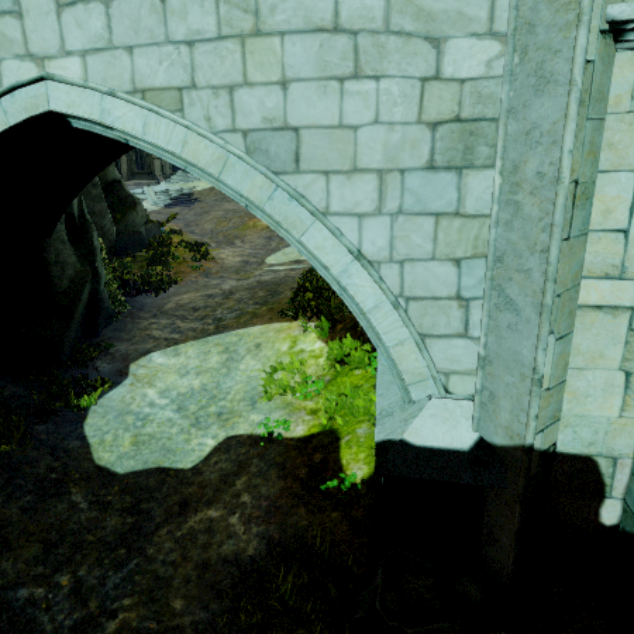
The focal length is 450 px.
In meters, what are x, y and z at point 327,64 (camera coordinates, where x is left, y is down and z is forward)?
(-0.09, -2.35, 3.97)

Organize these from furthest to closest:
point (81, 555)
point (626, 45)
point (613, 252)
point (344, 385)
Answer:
point (344, 385) > point (81, 555) > point (613, 252) > point (626, 45)

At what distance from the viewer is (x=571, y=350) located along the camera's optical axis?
4457 mm

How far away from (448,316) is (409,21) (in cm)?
279

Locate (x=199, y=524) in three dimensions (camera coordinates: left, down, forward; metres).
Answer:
(1.63, 2.78, 6.35)

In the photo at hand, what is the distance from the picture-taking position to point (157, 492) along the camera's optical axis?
6.94 m

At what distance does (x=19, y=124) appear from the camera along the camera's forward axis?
181 inches

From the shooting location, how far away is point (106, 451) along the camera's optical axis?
302 inches

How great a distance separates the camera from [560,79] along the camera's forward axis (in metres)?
3.29

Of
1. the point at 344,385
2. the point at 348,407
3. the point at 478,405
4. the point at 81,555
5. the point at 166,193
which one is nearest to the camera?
the point at 478,405

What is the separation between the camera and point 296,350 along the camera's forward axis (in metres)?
9.81

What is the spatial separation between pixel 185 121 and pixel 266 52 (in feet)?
3.42

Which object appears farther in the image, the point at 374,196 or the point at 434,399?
the point at 434,399

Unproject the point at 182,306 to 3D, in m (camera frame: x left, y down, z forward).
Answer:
(4.20, -0.37, 13.69)

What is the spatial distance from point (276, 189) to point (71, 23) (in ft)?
8.84

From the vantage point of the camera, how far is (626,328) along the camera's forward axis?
4.31m

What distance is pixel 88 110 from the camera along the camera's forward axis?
4.39 m

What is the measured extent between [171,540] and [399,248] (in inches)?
191

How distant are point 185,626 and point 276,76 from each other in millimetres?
5844

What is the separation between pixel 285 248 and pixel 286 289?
653 cm

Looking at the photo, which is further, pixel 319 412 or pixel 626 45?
pixel 319 412

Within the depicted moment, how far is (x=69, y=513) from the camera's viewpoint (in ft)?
21.3

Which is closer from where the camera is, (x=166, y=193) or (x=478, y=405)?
(x=478, y=405)
